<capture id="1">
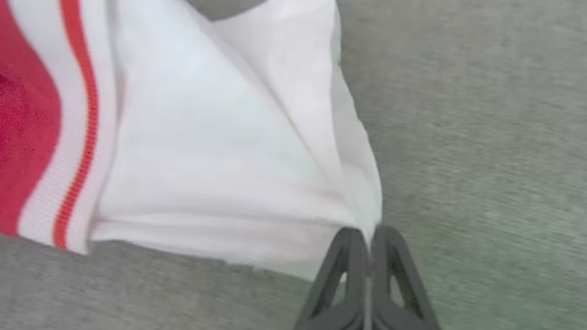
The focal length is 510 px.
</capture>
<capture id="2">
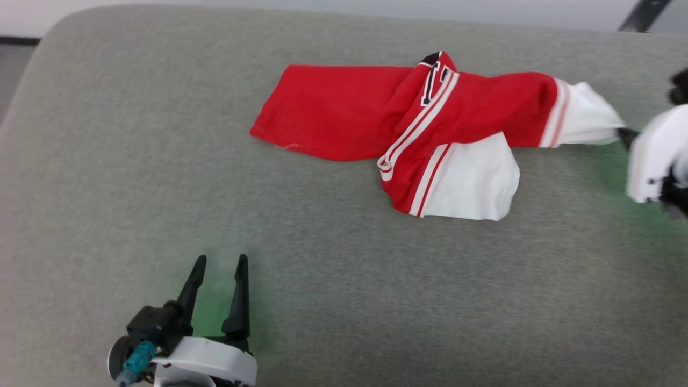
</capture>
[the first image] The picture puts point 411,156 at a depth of 146 mm.
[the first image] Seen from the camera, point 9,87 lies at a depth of 134 mm.
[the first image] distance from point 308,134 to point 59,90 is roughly 61 mm
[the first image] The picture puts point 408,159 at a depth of 146 mm.
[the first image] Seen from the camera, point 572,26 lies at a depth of 160 mm.
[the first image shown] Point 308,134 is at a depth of 114 mm.
